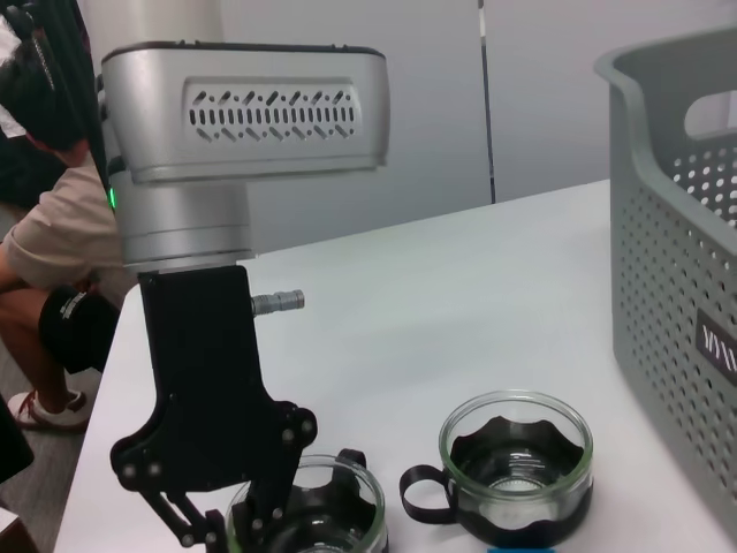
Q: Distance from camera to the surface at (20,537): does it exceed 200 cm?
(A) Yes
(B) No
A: (B) No
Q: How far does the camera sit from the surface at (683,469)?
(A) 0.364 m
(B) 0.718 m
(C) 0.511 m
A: (A) 0.364 m
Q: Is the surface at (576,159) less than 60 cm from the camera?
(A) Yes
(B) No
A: (B) No
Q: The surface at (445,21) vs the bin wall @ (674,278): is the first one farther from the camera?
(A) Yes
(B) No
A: (A) Yes
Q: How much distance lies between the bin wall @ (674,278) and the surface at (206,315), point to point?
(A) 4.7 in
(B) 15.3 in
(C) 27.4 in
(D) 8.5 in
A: (D) 8.5 in
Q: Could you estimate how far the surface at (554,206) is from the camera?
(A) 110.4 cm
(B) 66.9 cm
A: (B) 66.9 cm
